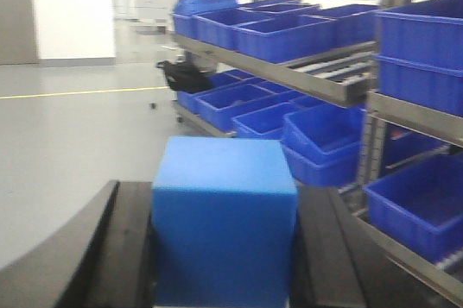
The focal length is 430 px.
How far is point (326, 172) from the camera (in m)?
2.028
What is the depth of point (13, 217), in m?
2.149
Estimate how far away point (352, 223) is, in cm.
9.9
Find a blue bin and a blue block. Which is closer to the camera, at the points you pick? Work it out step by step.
Blue bin: pixel (435, 205), depth ≈ 166.2 cm
Blue block: pixel (224, 192), depth ≈ 9.2 cm
Comparison: 9.2 < 166.2
Answer: blue block
